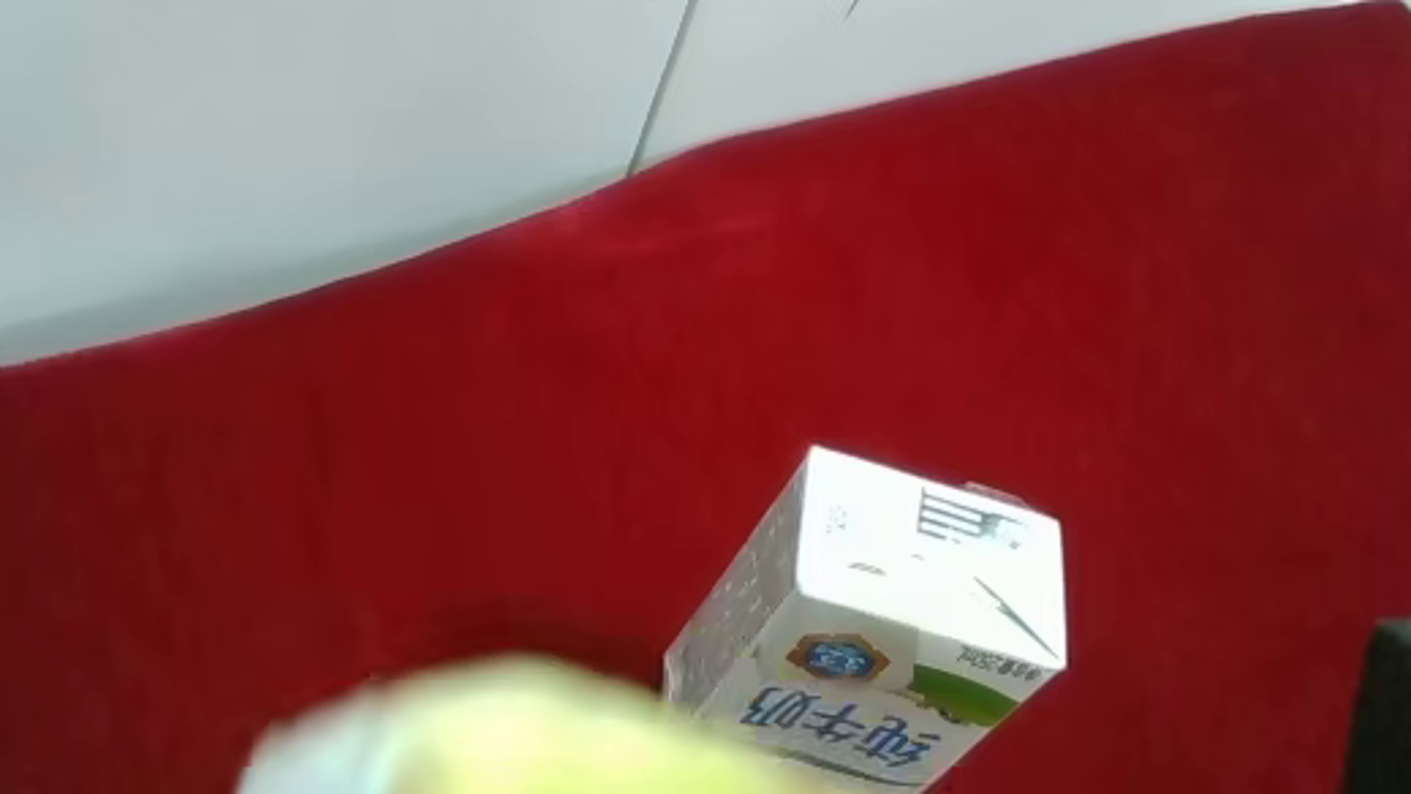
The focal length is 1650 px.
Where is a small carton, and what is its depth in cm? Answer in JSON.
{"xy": [884, 621], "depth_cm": 36.2}
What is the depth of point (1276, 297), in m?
0.626
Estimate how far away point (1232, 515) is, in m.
0.551
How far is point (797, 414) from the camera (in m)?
0.528
